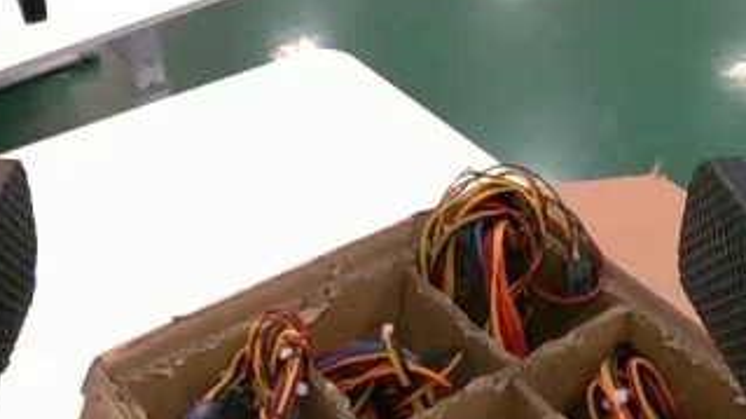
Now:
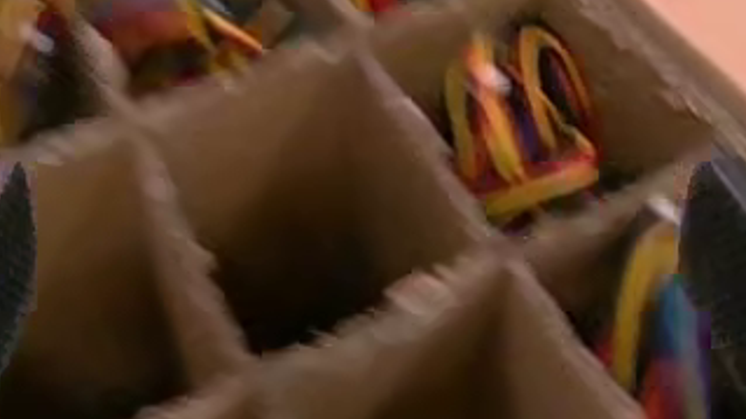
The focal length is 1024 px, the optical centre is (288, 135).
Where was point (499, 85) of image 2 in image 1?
[622, 399]
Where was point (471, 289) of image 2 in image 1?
out of view
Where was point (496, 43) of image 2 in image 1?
[614, 369]
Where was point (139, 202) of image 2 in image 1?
out of view
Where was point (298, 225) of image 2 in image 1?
out of view
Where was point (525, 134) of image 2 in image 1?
out of view
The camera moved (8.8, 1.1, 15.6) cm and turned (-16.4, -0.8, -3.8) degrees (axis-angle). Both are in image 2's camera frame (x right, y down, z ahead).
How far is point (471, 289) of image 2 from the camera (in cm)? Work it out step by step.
Match in image 1: out of view, so can't triangulate
Estimated depth ≈ 28.6 cm
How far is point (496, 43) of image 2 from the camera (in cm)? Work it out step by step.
Match in image 1: (614, 369)
Lens distortion: small
Without the rotation = (614, 369) rotated by (16.4, 0.8, 3.8) degrees = (615, 93)
Disparity in x = 615 − 496 = 119 px
Pixels from centre = 615 − 288 = 327 px
Depth = (focal length × move right − pixels from centre × move ahead) ÷ disparity = (1024 × 8.8 − 327 × 15.6) ÷ 119 = (9011.2 − 5101.2) ÷ 119 = 3910 ÷ 119 = 32.9 cm
